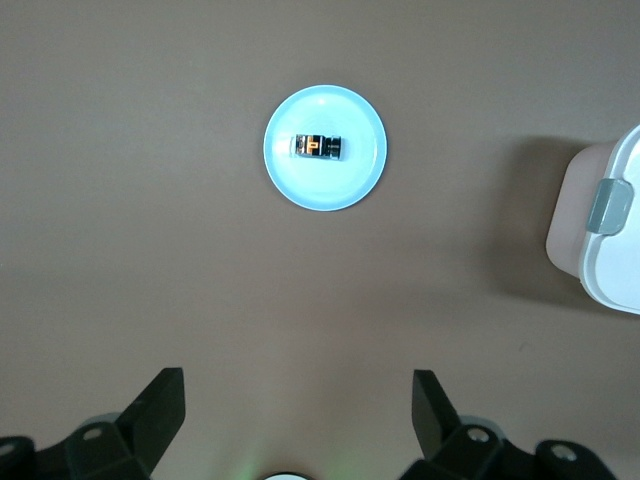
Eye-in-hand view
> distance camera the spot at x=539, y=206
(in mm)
605 millimeters
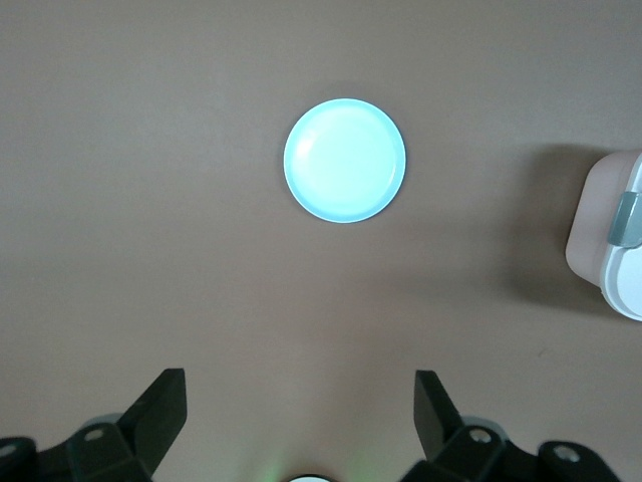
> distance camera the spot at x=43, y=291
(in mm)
671 millimeters
